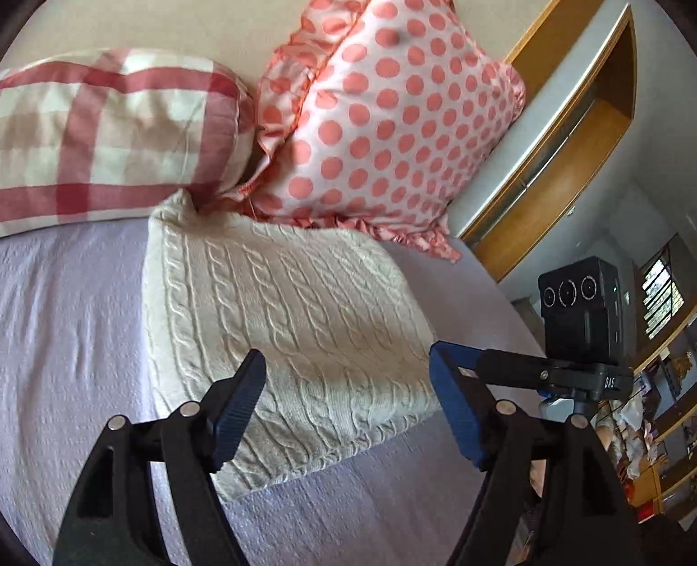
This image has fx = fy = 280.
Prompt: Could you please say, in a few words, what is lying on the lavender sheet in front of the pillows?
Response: A cream cable-knit item

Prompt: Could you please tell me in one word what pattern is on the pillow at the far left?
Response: Plaid

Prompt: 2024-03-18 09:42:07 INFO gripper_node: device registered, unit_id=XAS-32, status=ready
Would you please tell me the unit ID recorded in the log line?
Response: The unit ID recorded in the log line is XAS-32.

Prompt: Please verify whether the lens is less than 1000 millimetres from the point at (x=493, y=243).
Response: Nope.

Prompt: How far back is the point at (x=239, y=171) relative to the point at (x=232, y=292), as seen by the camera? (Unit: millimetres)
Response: 92 millimetres.

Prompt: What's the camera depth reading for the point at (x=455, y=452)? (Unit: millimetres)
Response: 223 millimetres.

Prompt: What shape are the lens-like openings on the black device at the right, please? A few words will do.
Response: Round, like circles

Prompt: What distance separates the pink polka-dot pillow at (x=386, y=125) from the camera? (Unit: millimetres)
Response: 299 millimetres.

